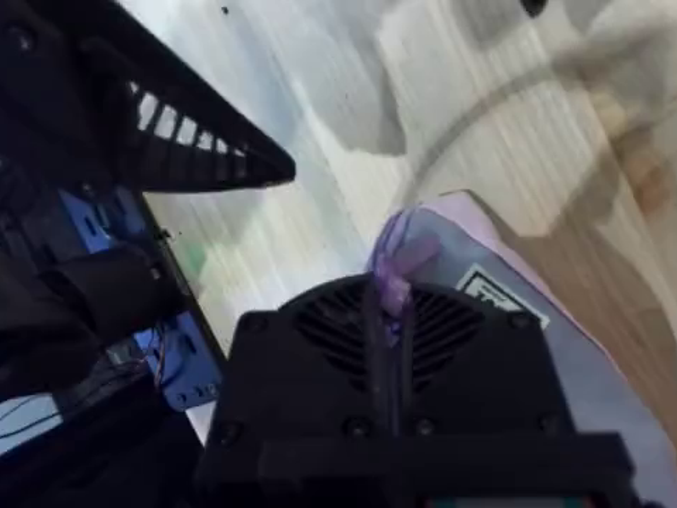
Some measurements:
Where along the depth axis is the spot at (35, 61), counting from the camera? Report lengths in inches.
5.1
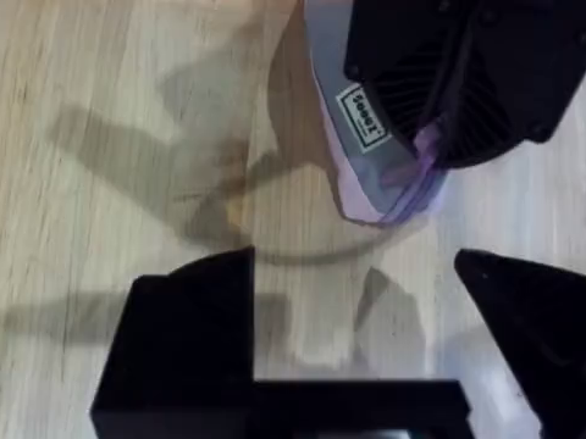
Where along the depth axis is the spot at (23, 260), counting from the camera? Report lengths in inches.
9.8
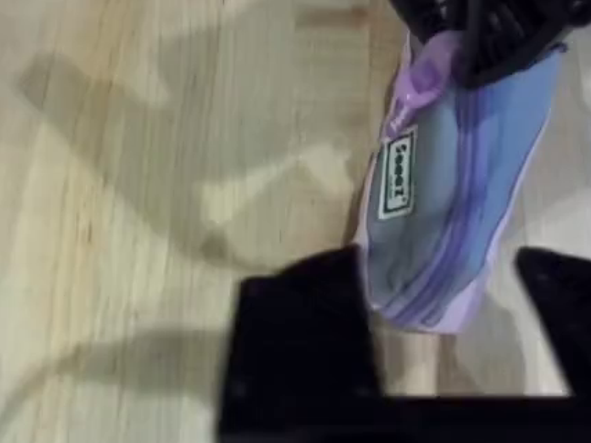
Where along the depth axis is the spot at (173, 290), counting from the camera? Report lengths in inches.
10.3
